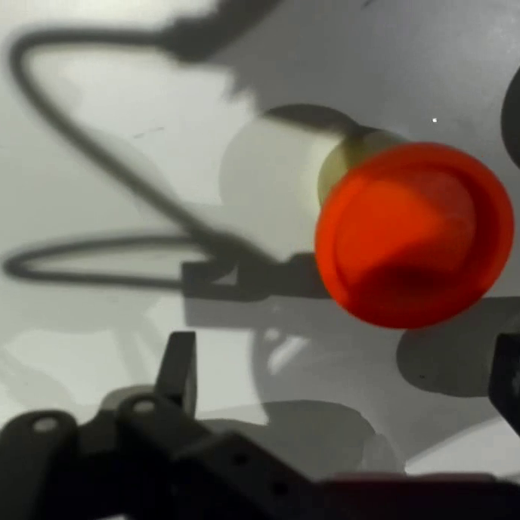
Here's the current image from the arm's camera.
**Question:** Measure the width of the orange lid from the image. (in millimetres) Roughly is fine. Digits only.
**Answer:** 54

